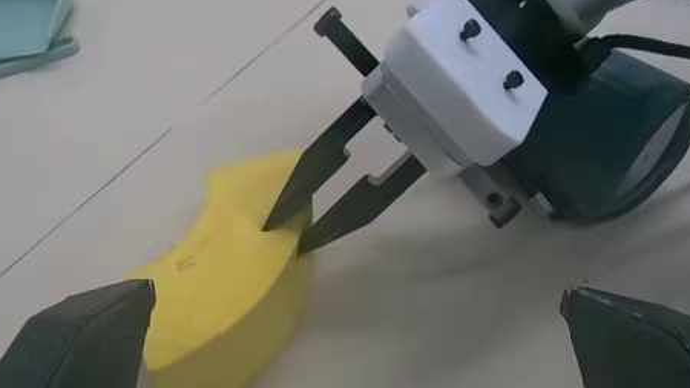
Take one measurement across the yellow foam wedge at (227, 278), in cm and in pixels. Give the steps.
True size ≈ 6.5 cm
Endpoints: (179, 241), (293, 329)
Size in the image = √((293 - 179)² + (329 - 241)²) = 144 px
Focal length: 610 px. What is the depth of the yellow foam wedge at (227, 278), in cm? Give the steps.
Depth = focal length · true size / size in the image = 610 · 6.5 / 144 = 27.5 cm
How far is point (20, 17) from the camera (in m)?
0.54
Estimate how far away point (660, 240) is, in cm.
29.8
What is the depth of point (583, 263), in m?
0.29
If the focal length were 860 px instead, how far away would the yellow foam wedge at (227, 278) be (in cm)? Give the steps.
Depth = focal length · true size / size in the image = 860 · 6.5 / 144 = 38.8 cm
